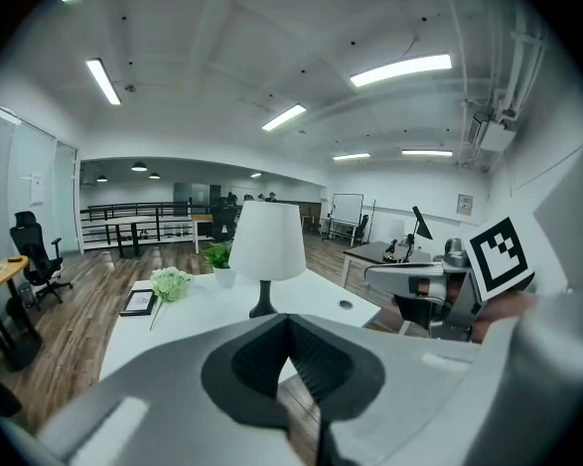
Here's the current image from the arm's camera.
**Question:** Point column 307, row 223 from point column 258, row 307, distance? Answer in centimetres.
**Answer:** roughly 539.9 cm

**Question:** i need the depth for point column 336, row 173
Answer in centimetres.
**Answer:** Approximately 590.8 cm.

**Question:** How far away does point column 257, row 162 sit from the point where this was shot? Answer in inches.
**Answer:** Roughly 159.1 in.

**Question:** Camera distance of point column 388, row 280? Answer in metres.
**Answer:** 0.147 m from the camera.

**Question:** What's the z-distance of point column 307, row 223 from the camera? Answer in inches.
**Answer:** 226.1 in.

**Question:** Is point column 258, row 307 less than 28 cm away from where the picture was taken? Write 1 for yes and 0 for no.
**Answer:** 0

